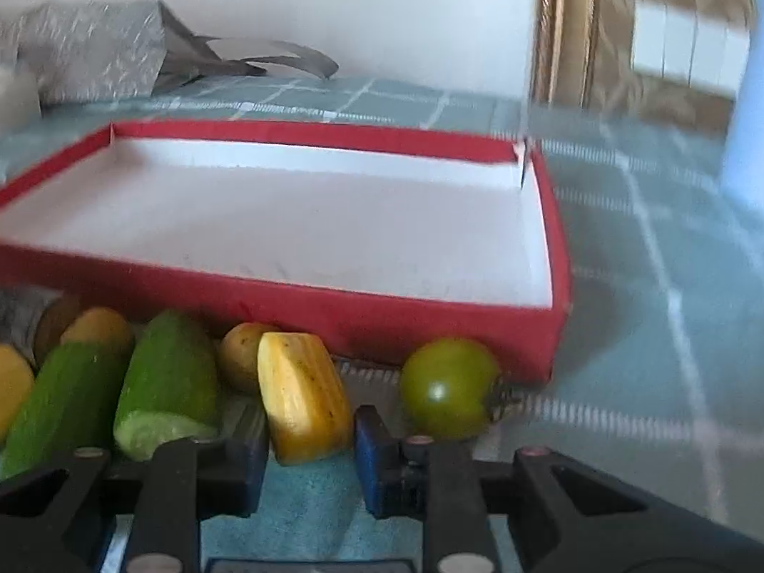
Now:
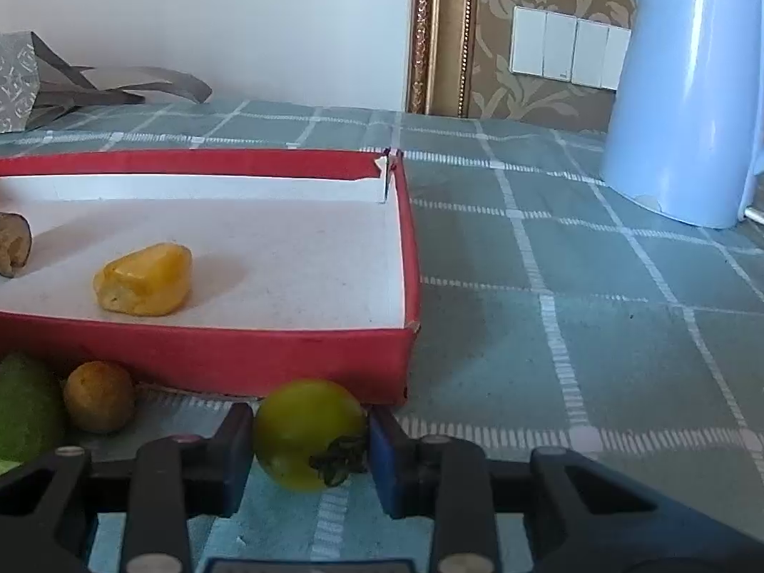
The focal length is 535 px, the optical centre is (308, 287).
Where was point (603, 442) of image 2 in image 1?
[721, 438]
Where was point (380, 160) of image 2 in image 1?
[518, 148]
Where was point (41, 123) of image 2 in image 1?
[165, 90]
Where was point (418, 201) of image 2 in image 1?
[554, 190]
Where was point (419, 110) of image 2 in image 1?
[543, 99]
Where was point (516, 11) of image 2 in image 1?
[637, 6]
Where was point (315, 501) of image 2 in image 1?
hidden
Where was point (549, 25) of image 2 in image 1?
[669, 23]
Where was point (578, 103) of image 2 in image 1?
[696, 102]
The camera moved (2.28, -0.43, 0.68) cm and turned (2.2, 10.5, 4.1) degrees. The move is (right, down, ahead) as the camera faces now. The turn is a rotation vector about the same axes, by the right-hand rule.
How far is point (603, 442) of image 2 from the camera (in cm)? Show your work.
Match in image 1: (721, 438)
Lens distortion: too large to triangulate
Depth by eye: about 17.6 cm
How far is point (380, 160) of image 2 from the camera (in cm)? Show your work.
Match in image 1: (518, 148)
Lens distortion: too large to triangulate
Depth by eye: about 33.7 cm
